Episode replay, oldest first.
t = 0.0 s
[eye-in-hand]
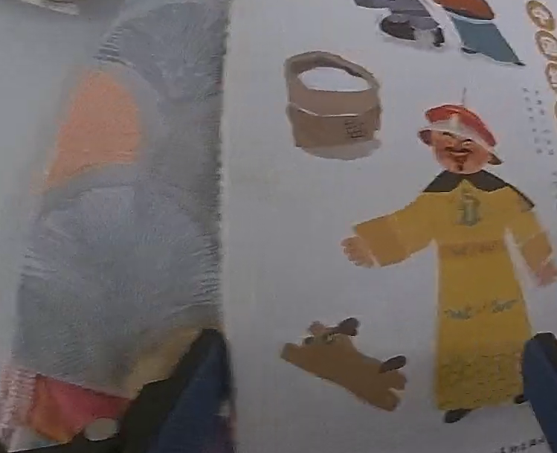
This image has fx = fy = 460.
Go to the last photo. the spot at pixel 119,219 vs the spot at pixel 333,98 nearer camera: The spot at pixel 119,219
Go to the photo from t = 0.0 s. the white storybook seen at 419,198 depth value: 144 mm
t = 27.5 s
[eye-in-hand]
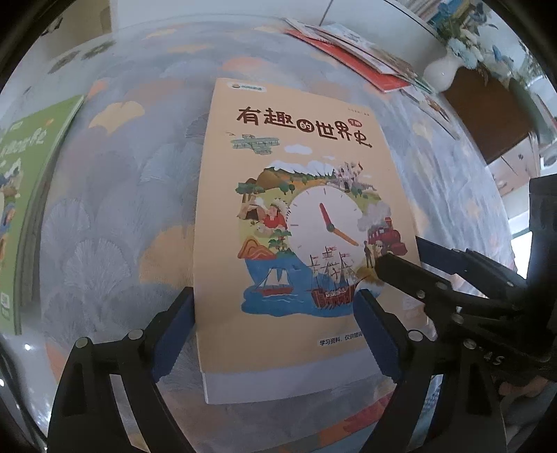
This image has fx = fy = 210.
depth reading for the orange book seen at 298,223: 125 mm
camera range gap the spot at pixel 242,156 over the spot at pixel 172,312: 50 mm
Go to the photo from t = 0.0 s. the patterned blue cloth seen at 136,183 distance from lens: 127 mm
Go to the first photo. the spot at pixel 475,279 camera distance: 141 mm
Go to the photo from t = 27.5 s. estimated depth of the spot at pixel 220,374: 91 mm
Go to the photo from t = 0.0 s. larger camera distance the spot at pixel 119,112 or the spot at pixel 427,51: The spot at pixel 427,51
